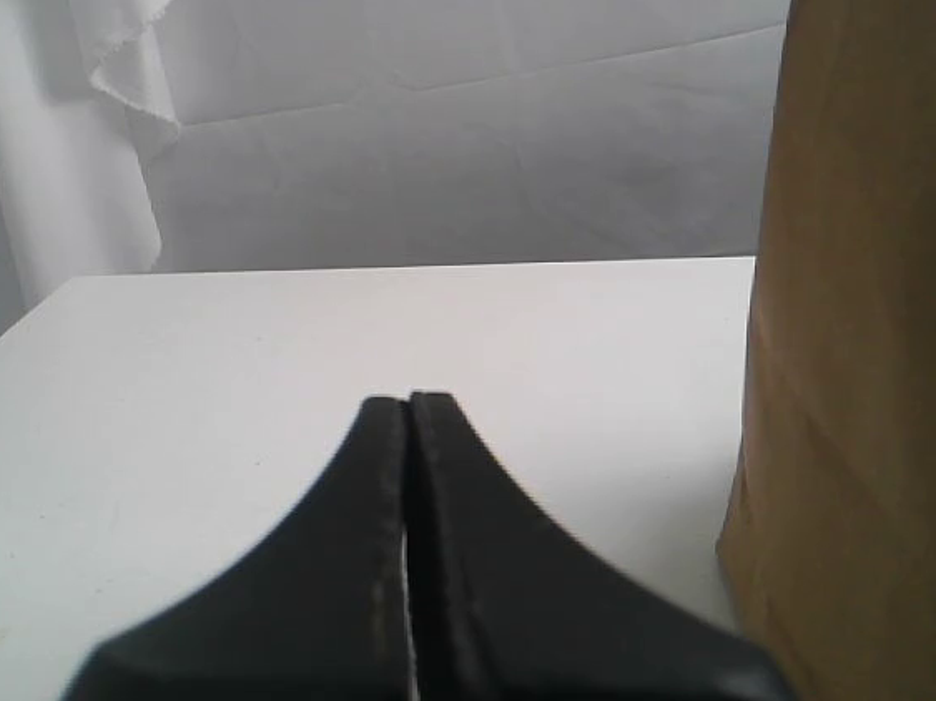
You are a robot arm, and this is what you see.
<question>To get the tool pointing straight at the bag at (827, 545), which way do I go and by how much, in centimeters?</question>
<answer>12.9 centimetres right and 9.7 centimetres down</answer>
<question>Would the gripper still be short of the bag after advancing 20 centimetres in the direction it points? Yes or no?</question>
<answer>no</answer>
